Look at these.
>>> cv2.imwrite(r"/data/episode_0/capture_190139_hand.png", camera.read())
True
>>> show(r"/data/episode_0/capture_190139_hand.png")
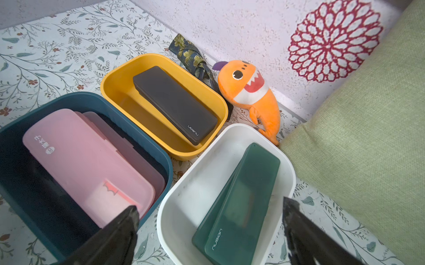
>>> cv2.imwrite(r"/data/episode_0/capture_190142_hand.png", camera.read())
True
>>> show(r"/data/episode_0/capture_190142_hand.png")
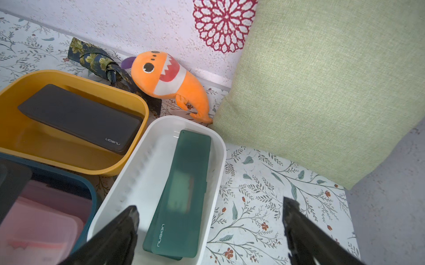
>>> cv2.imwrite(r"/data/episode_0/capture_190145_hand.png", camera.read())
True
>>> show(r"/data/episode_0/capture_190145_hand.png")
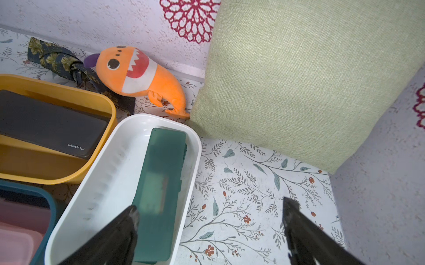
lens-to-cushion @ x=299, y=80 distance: 10 in
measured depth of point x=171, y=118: 15 in
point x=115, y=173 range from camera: 11 in
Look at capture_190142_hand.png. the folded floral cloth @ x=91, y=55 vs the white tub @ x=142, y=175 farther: the folded floral cloth
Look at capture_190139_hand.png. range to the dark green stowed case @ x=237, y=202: 10 in
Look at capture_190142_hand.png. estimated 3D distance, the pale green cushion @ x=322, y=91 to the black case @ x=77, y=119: 18 in
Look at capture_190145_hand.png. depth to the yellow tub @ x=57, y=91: 12 in
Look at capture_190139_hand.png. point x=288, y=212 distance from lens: 4 in
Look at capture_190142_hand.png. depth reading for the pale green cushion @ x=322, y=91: 10 in
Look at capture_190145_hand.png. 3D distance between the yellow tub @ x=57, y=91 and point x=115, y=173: 8 in
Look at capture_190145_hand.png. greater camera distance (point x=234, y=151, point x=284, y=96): point x=234, y=151
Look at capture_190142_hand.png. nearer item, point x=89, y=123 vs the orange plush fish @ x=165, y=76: point x=89, y=123
